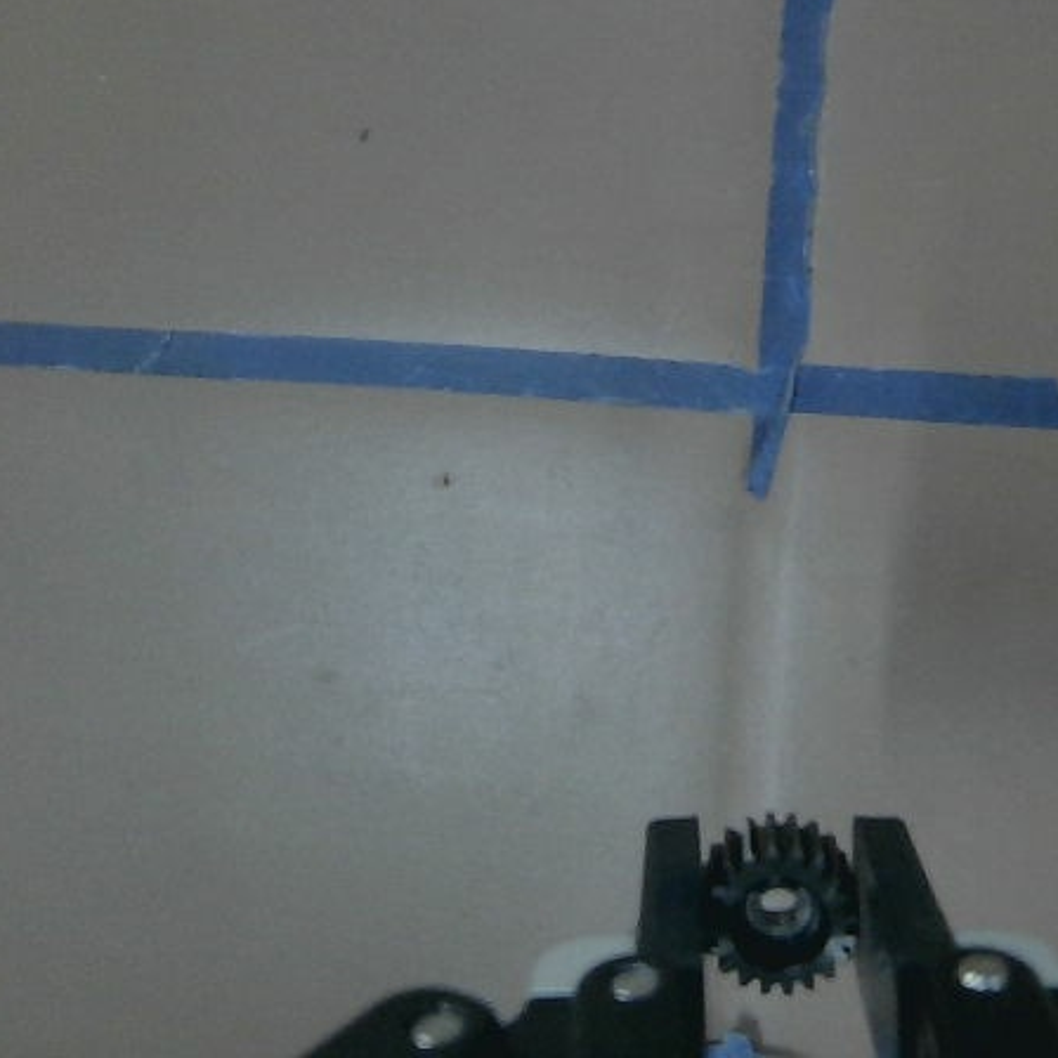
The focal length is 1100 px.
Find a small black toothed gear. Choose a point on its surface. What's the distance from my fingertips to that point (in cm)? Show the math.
Where the fingertips would meet: pixel (775, 886), depth ≈ 16.0 cm
Small black toothed gear: pixel (780, 891), depth ≈ 16.2 cm
Forward = object depth - fingertip depth = 16.2 - 16.0 = 0.2 cm
Right of the fingertips ≈ 0.1 cm
Down from the fingertips ≈ 0.2 cm
Total distance = √(forward² + right² + down²) = √(0.2² + 0.1² + 0.2²) = 0.3 cm
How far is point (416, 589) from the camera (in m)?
0.238
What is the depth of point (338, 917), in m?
0.245
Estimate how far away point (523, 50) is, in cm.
22.7
